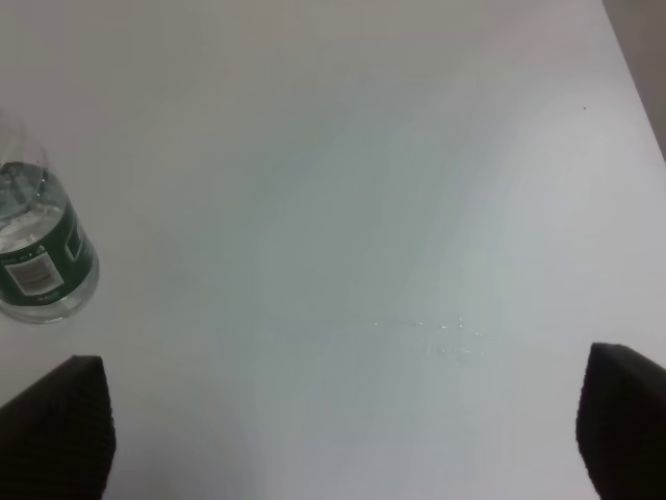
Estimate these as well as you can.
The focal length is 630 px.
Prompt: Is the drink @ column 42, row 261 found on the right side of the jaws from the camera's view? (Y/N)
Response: N

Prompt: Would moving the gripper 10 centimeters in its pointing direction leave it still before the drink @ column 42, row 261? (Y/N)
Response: Y

